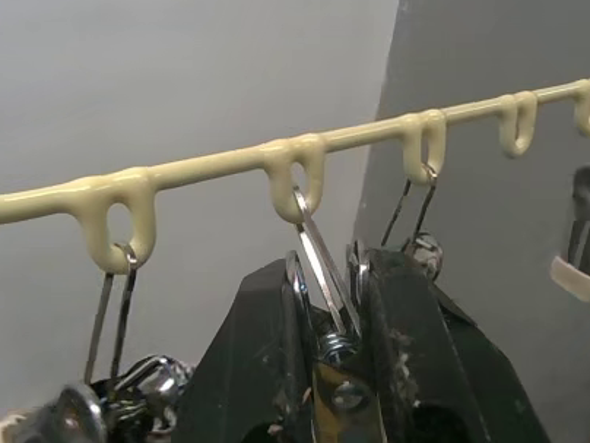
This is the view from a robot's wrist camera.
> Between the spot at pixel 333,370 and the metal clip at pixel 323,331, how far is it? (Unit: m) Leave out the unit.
0.007
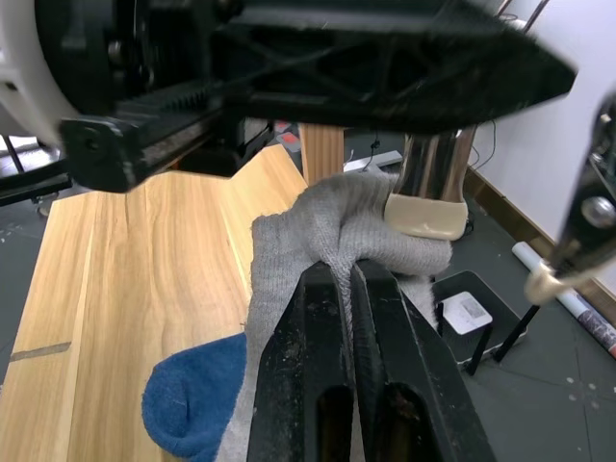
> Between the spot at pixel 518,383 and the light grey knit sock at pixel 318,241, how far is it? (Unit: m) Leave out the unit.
0.954
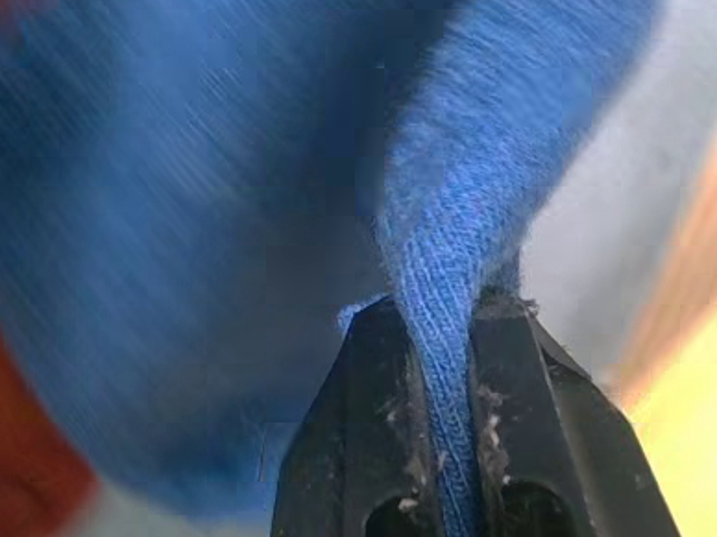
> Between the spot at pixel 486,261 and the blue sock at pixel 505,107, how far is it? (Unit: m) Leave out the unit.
0.016
